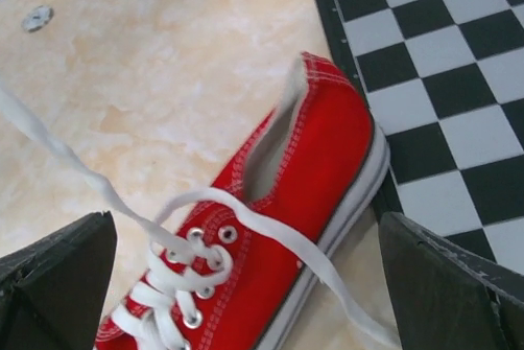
Operator: If the white shoelace @ column 171, row 286 were pushed sideways toward the image's nearest edge, would it go left or right?
Options: left | right
Robot: left
Operator: To slide the white shoelace @ column 171, row 286 to the nearest side edge of the photo, which way should it move, right or left?
Options: left | right
Robot: left
